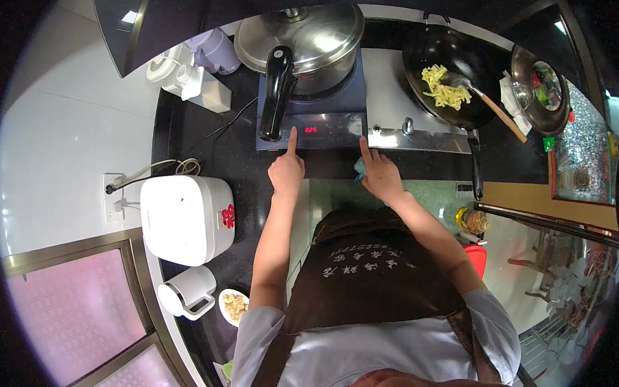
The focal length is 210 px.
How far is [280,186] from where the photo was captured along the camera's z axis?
18.36 inches

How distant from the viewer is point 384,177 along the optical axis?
1.423 ft

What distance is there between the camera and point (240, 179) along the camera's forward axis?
72.8cm

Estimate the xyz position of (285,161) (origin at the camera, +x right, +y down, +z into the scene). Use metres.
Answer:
(-0.056, -0.074, 0.477)

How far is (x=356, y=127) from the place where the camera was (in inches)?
20.13

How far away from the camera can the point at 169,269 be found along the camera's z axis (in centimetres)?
71.7

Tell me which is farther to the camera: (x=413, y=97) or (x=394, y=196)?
(x=413, y=97)

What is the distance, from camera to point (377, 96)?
24.12 inches

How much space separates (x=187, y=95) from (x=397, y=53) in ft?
2.360

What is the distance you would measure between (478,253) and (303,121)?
1.384 meters

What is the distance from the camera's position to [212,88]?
2.008 ft

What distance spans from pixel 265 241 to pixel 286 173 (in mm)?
157

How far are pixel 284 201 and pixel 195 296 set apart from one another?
1.855ft

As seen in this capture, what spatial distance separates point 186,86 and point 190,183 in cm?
31.2

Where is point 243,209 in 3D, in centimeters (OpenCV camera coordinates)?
(-23.8, 5.7, 72.9)

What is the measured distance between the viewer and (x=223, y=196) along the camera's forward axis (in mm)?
634

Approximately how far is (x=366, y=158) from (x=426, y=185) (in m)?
1.142

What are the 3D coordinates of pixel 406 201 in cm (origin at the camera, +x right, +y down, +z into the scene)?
(20.5, 1.7, 40.8)

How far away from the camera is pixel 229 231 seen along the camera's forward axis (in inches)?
25.74
